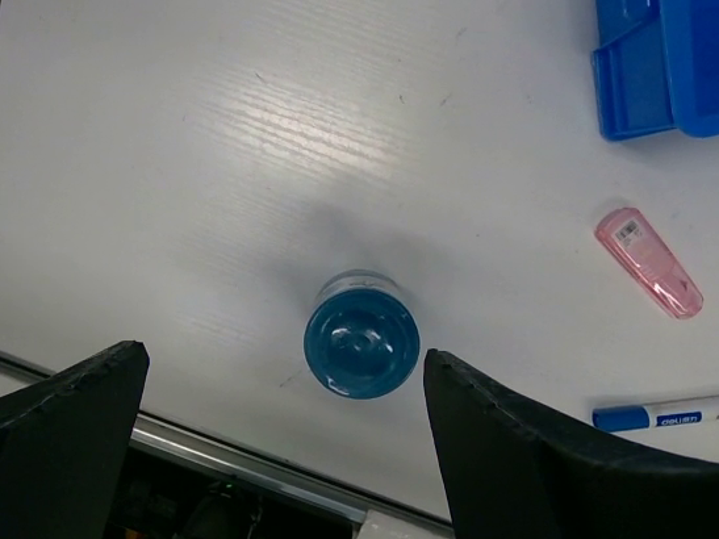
(1) Would you say the blue tray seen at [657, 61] is less than 14 centimetres from the gripper's fingertips?
Solution: no
(2) Do we move right or left to line up with the marker? Tell me briefly.
Solution: Right for the marker.
(3) Does the TCP fall short of the marker after 19 centimetres along its heading?
Solution: no
